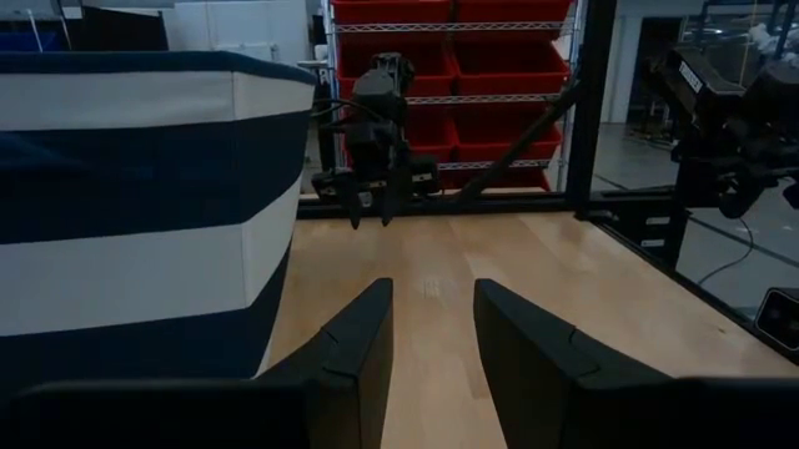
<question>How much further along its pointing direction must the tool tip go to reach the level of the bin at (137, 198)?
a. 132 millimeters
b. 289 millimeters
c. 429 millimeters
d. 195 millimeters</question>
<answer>a</answer>
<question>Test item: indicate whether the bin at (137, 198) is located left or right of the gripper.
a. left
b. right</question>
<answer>a</answer>
